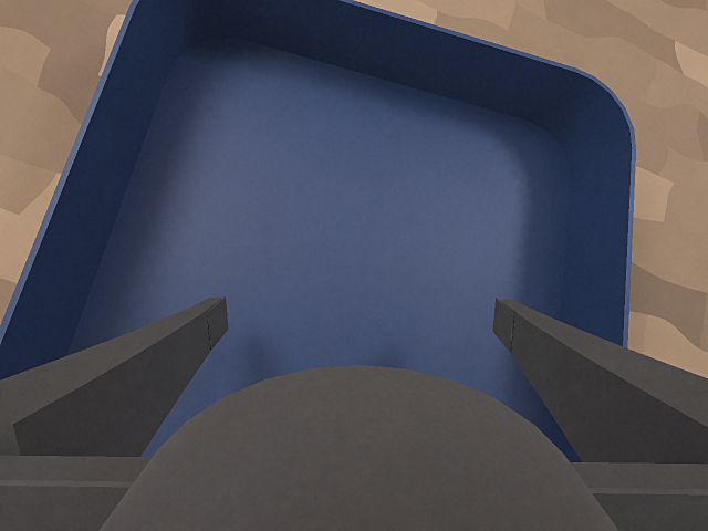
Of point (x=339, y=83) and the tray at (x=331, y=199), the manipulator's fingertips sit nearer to the tray at (x=331, y=199).
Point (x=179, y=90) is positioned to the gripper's left.
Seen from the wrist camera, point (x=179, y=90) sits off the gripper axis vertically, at 9.6cm up.
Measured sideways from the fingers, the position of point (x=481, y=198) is 6.5cm right.
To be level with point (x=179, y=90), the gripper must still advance 6.1cm.
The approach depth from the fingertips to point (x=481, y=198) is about 6.4cm.
